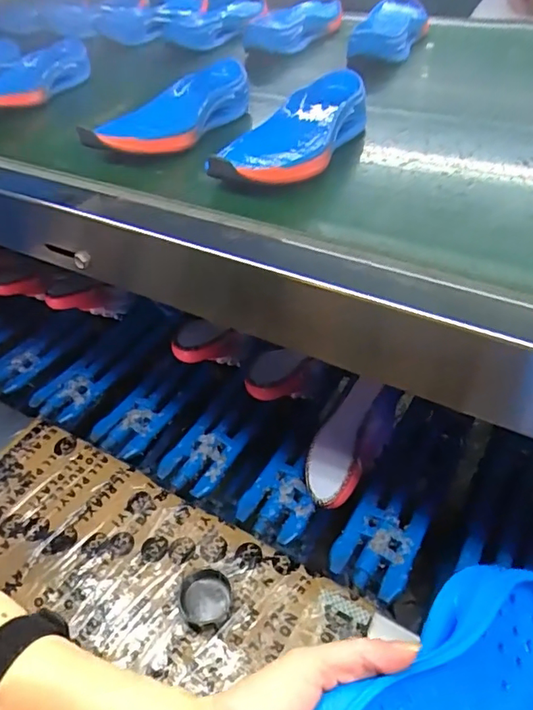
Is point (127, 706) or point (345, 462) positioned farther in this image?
point (345, 462)

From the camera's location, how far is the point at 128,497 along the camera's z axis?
68.4cm

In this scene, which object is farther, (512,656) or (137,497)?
(137,497)

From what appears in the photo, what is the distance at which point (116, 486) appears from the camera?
69.5cm

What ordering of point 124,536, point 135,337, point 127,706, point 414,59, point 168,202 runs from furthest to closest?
point 135,337 > point 414,59 > point 124,536 > point 168,202 > point 127,706

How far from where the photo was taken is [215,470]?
0.743 metres

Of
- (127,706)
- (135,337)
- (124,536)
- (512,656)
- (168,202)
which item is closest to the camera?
(127,706)

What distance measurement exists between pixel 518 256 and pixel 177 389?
588 millimetres

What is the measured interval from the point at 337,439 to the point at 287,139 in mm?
384

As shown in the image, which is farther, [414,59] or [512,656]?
[414,59]

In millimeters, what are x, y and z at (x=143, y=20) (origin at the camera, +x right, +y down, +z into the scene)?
(-197, -533, 840)

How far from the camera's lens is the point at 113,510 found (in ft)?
2.206

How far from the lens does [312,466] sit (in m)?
0.702

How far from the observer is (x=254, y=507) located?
69.8 centimetres

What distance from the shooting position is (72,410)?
852 mm

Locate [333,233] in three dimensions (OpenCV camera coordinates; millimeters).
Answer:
(54, -98, 422)

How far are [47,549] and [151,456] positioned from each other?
1.199 feet

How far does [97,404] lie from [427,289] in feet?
2.168

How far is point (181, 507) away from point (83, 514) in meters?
0.130

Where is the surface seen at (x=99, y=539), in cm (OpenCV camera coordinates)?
(-21.0, 23.2, 64.7)

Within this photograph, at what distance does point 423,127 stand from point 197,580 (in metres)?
0.550

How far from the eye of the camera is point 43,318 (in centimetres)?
100.9

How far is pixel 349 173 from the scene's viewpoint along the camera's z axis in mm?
513
